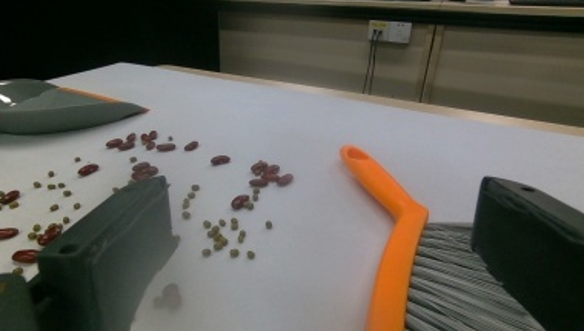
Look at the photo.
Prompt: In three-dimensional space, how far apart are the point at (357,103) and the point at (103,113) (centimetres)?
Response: My estimate is 30 cm.

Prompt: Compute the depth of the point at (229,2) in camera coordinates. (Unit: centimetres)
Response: The depth is 130 cm.

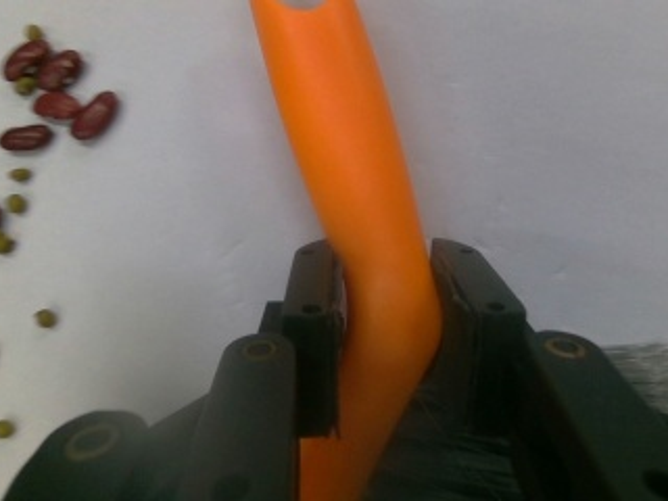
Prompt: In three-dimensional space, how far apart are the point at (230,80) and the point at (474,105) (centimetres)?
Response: My estimate is 7 cm.

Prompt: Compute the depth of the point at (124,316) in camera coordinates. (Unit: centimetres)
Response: The depth is 12 cm.

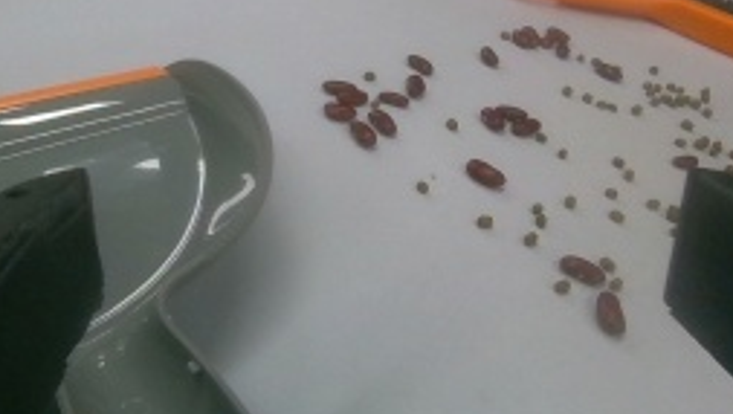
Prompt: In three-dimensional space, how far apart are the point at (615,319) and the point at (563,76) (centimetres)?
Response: My estimate is 17 cm.

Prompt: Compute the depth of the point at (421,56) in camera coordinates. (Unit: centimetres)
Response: The depth is 33 cm.

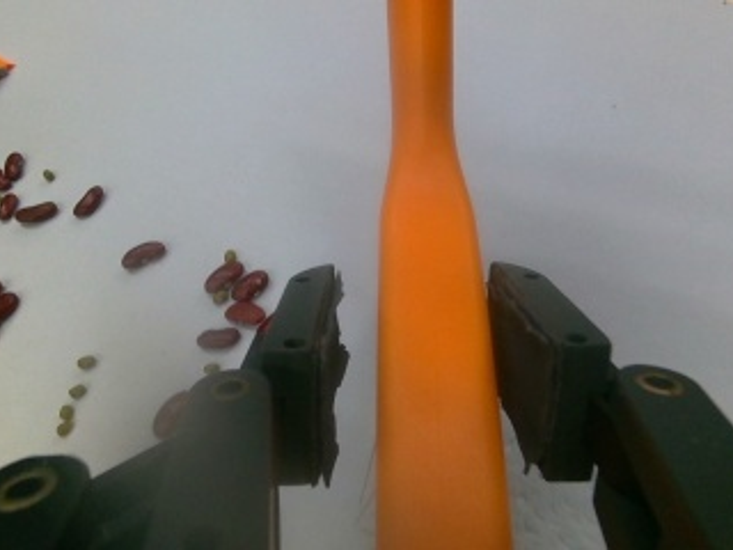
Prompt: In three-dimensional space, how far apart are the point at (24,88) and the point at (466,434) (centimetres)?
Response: My estimate is 31 cm.

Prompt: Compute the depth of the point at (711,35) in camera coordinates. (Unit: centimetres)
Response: The depth is 22 cm.

